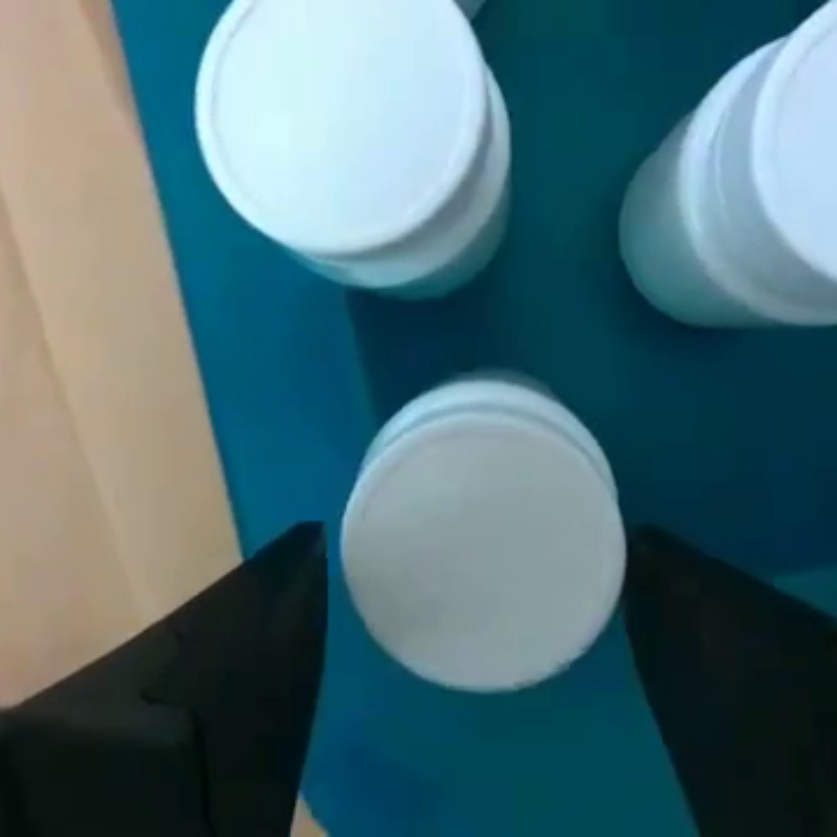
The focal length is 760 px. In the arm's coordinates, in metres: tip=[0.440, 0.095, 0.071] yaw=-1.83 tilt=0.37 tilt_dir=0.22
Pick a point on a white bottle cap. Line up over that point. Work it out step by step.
White bottle cap: pixel (482, 531)
Going straight down, the gripper lands at: (478, 557)
Offset right in the image: about 0.002 m
Offset up in the image: about 0.007 m
Image right, in the arm's axes = (cos(yaw), sin(yaw)) = (cos(-1.83), sin(-1.83)) = (-0.256, -0.967)
Image up, in the arm's axes = (-sin(yaw), cos(yaw)) = (0.967, -0.256)
Move = offset right * image right + offset up * image up = 0.002 * (-0.256, -0.967) + 0.007 * (0.967, -0.256) = (0.006, -0.004) m
Target = tip + move = (0.440, 0.095) + (0.006, -0.004) = (0.446, 0.091) m
Length of the move = sqrt(0.006^2 + (-0.004)^2) = 0.007 m
Lined up already (within 0.02 m)? 0.007 < 0.02, so yes
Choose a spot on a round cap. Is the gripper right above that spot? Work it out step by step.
Round cap: pixel (342, 80)
Going straight down, the gripper lands at: (478, 557)
Offset right in the image: about -0.014 m
Offset up in the image: about 0.060 m
Image right, in the arm's axes = (cos(yaw), sin(yaw)) = (cos(-1.83), sin(-1.83)) = (-0.256, -0.967)
Image up, in the arm's axes = (-sin(yaw), cos(yaw)) = (0.967, -0.256)
Move = offset right * image right + offset up * image up = -0.014 * (-0.256, -0.967) + 0.060 * (0.967, -0.256) = (0.062, -0.002) m
Target = tip + move = (0.440, 0.095) + (0.062, -0.002) = (0.502, 0.093) m
Length of the move = sqrt(0.062^2 + (-0.002)^2) = 0.062 m
Lined up (within 0.02 m)? 0.062 >= 0.02, so no
